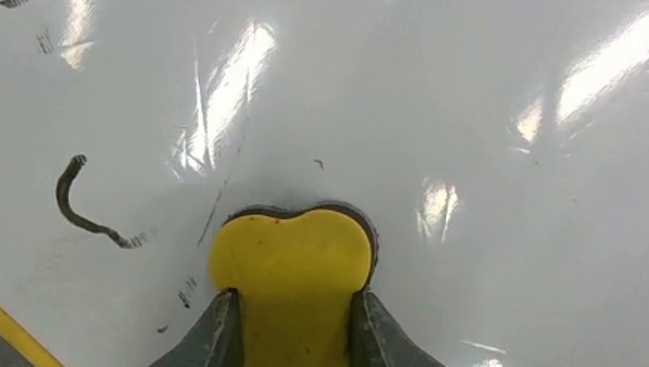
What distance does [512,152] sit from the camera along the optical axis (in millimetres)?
183

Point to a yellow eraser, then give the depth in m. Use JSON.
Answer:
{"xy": [296, 254], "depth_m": 0.138}

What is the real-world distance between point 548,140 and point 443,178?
0.032 meters

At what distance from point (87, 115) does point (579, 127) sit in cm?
13.4

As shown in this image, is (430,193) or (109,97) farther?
(430,193)

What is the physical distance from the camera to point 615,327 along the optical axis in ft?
0.652

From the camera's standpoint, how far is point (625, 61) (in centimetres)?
18.3

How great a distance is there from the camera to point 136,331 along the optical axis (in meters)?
0.172

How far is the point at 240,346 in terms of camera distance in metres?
0.124

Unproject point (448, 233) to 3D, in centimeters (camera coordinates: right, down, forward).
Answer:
(3.5, 1.5, 18.6)

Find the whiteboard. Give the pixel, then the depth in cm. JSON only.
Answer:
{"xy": [572, 23], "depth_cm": 17.5}

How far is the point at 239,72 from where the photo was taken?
165mm

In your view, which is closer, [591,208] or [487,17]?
[487,17]

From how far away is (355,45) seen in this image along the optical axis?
6.63 inches

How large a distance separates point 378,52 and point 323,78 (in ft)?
0.051

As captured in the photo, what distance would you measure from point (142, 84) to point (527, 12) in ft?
0.328

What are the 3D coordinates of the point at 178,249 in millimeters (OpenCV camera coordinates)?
(-39, 18, 172)

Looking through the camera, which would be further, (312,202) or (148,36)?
(312,202)

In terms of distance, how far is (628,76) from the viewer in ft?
0.606
